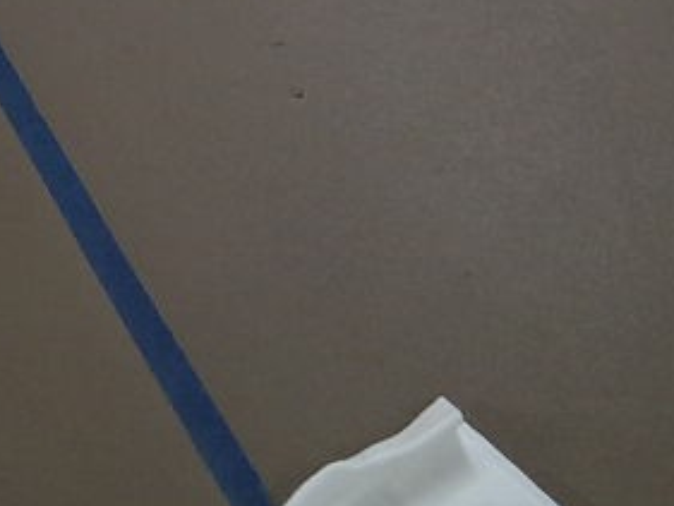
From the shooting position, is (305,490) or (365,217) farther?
(365,217)

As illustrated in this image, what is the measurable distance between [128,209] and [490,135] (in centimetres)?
10.6

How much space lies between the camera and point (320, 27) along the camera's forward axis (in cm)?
33.9

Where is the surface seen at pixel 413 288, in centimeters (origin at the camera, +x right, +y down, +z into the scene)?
(2.0, 0.9, 29.1)

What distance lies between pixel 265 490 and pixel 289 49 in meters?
0.137

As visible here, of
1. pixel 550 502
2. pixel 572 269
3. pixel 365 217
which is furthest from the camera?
pixel 365 217

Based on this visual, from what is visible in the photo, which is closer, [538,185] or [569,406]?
[569,406]

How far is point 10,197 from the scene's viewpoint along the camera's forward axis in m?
0.336

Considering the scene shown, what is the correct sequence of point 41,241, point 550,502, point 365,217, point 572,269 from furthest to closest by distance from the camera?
point 41,241 > point 365,217 > point 572,269 > point 550,502

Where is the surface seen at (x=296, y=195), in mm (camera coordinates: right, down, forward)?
(-12, -16, 313)

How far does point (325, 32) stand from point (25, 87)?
101 mm

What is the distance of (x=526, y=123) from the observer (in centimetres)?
30.7

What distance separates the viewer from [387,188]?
308 millimetres

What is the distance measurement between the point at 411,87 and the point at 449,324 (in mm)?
76

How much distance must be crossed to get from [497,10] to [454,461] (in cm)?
13.5

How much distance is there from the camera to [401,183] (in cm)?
30.7

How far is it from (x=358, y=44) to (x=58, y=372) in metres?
0.130

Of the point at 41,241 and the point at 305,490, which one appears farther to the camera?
the point at 41,241

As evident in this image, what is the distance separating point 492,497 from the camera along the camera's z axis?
0.260 meters

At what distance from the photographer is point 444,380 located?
0.912ft

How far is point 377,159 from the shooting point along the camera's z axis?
1.025 ft

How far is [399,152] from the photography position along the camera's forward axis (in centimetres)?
31.2

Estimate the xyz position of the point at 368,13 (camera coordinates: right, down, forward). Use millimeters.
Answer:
(9, -73, 337)
